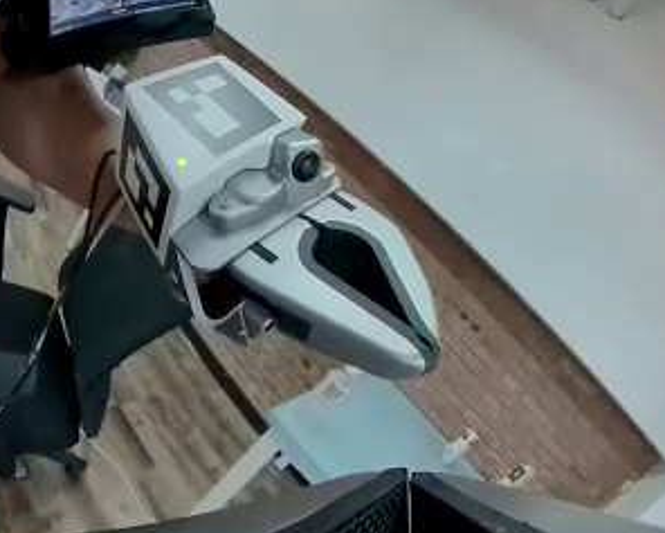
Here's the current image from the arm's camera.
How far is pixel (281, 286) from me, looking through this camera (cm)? 16.1 cm
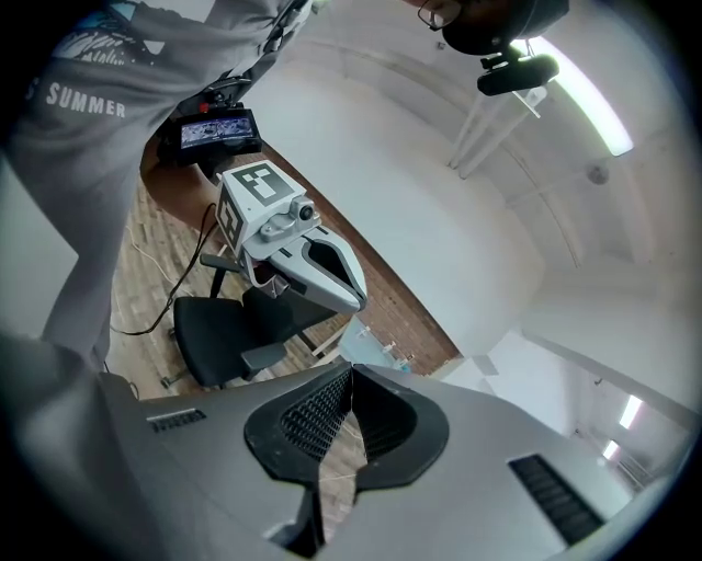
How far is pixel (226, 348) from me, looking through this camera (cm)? 70.0 cm
